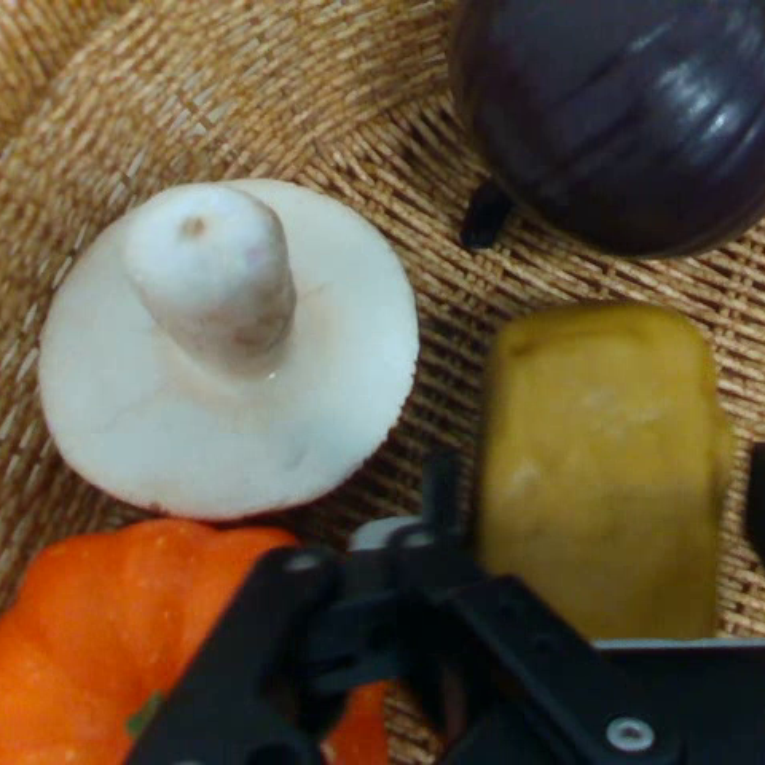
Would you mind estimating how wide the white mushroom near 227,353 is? About 7.8 centimeters, judging by the image.
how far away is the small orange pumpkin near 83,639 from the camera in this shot About 17.6 centimeters from the camera.
